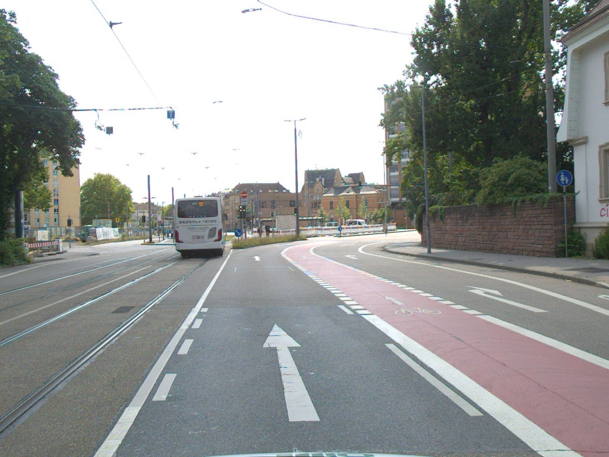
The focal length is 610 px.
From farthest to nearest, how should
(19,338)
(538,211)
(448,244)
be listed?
1. (448,244)
2. (538,211)
3. (19,338)

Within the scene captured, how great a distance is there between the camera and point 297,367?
6.84 meters

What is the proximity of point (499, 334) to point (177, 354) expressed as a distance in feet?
14.3

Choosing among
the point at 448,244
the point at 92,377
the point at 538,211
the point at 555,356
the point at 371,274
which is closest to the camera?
the point at 92,377

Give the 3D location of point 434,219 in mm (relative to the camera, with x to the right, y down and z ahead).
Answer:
(8302, -569, 39284)

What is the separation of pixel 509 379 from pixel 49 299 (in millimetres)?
11676

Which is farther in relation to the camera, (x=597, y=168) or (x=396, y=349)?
(x=597, y=168)

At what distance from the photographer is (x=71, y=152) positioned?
3707cm

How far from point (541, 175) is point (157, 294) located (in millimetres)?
19814

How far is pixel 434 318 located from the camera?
9986 mm

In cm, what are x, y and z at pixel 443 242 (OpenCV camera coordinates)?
(851, 79, 3780)

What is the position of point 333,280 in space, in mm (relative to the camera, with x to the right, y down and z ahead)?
(840, 1433, 17912)

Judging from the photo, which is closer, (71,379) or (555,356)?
(71,379)

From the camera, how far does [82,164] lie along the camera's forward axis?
1458 inches

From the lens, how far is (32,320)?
10.9 meters

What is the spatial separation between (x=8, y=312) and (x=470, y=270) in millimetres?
14108

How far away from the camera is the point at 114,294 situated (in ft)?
50.3

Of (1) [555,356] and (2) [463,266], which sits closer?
(1) [555,356]

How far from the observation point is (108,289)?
16.5m

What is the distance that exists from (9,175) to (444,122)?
2578 cm

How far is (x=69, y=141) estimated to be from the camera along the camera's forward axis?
3336cm

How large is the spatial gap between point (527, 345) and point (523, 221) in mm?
20434

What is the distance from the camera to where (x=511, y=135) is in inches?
1237
